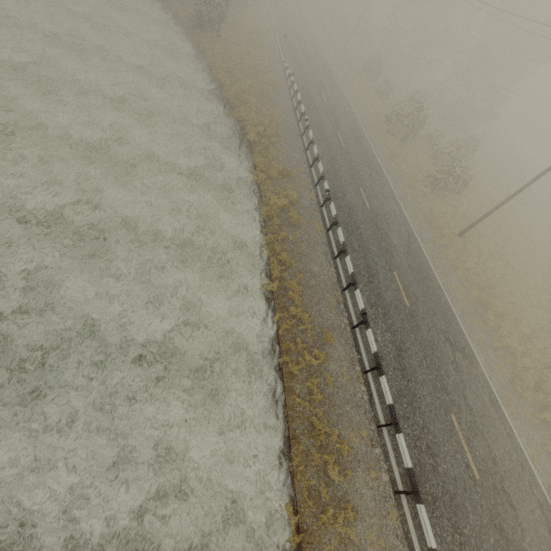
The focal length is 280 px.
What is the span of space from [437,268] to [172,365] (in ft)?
55.8

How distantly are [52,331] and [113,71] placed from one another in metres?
18.5

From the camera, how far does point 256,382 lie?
10398 millimetres

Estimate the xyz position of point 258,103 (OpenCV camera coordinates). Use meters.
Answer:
(-1.35, -13.77, 22.09)

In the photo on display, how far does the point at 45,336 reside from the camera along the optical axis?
29.4ft

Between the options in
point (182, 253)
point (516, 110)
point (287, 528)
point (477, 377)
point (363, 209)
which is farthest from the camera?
point (516, 110)

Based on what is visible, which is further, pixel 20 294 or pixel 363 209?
pixel 363 209

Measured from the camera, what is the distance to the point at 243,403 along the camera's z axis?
988 cm

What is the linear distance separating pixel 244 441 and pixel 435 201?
77.5 ft

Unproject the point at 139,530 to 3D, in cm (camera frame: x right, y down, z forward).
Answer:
(-358, 674, 728)

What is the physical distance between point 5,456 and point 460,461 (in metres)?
14.8

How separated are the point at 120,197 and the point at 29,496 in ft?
36.6

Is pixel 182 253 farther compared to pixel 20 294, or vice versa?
pixel 182 253

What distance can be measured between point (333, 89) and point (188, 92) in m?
17.4

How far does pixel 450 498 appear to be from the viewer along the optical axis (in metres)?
9.79

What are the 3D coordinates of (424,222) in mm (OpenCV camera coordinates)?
(11253, -4012, 20875)

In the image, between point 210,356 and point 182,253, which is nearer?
point 210,356

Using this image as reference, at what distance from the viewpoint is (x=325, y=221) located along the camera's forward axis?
16.4 meters

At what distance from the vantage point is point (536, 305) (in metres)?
19.5

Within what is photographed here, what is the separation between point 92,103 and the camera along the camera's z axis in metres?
16.0

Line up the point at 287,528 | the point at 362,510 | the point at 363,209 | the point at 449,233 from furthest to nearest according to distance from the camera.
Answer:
the point at 449,233 → the point at 363,209 → the point at 362,510 → the point at 287,528
